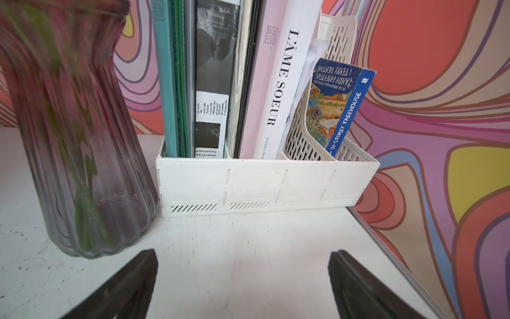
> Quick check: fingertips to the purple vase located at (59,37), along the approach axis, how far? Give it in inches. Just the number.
2.3
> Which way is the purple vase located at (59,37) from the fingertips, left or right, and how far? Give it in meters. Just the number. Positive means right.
-0.109
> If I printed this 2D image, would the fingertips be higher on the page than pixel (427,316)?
yes
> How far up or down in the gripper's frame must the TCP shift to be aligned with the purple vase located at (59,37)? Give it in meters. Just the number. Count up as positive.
0.101
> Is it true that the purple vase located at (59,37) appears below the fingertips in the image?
no
